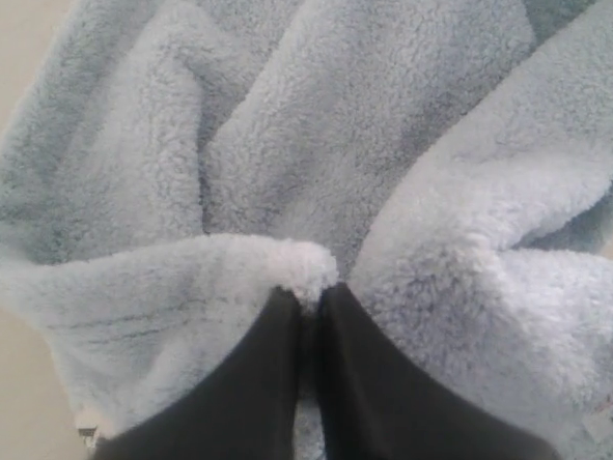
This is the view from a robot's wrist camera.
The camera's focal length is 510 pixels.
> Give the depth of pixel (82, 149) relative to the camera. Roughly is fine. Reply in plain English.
17 centimetres from the camera.
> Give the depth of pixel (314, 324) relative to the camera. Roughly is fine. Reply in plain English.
11 centimetres from the camera.
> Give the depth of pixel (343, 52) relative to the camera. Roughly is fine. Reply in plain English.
18 centimetres from the camera.
